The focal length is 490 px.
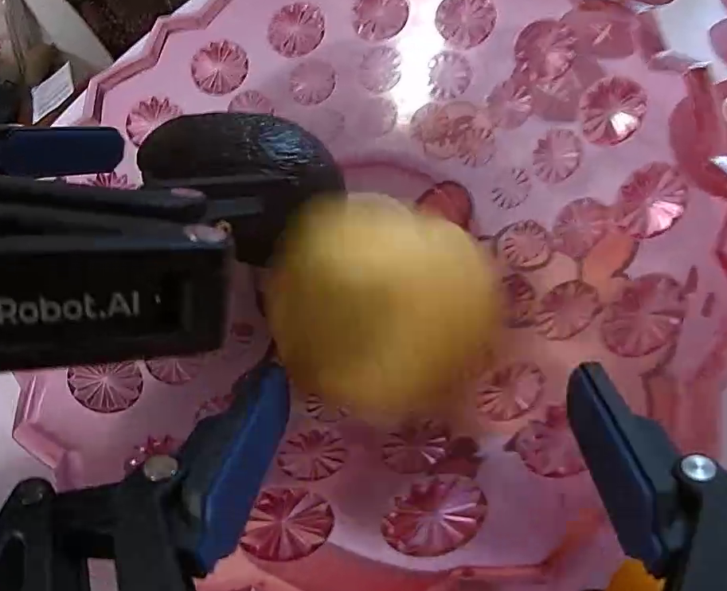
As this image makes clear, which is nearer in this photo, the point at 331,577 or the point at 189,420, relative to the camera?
the point at 331,577

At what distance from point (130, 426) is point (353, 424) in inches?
3.03

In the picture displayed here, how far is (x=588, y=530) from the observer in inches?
3.57

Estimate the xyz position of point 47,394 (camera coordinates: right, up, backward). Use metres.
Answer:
(-0.111, -0.037, -0.141)

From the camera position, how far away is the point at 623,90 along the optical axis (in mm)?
153

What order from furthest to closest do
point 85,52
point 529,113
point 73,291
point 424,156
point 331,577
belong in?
point 85,52, point 424,156, point 529,113, point 331,577, point 73,291

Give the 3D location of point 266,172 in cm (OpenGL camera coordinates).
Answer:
(-3.2, 3.8, -15.0)

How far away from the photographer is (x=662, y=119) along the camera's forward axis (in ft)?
0.456

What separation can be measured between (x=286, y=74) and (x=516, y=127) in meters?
0.116

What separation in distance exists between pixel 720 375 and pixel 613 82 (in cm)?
12.1

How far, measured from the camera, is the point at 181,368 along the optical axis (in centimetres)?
17.8

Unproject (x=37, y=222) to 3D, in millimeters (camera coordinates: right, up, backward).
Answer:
(-57, 11, -70)

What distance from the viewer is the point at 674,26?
0.743 feet

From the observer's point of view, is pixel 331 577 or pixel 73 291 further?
pixel 331 577

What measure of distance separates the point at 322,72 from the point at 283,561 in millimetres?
210

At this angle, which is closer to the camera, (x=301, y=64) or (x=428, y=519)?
(x=428, y=519)

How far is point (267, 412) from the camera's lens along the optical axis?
104 millimetres

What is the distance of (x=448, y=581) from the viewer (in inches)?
3.77

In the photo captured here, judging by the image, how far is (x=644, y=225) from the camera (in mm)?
141

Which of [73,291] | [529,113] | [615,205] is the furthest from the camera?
[529,113]

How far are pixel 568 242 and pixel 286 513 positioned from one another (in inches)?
5.24

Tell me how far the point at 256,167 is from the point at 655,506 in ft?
0.460

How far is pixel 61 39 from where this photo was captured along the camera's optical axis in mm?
1089
